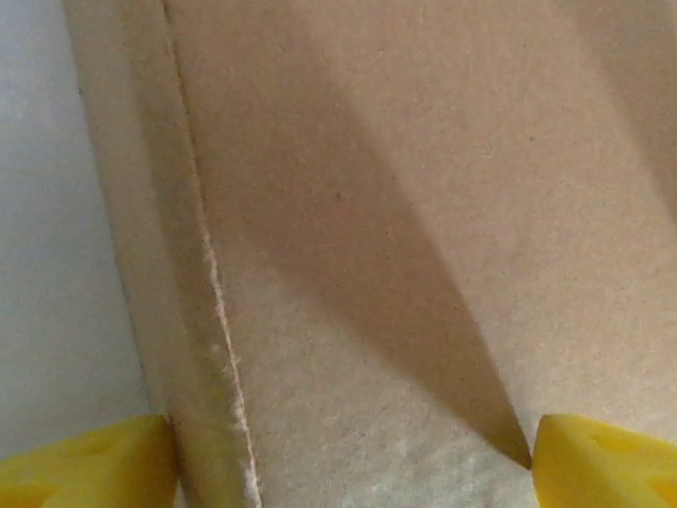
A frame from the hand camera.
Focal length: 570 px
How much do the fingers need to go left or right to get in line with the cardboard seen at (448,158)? Close to 1.4 cm right.
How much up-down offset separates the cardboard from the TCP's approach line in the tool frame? That's 4.6 cm up, gripper frame.
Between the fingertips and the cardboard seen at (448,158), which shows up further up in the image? In the image, the cardboard seen at (448,158) appears further up.
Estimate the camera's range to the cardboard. 8.4 cm.
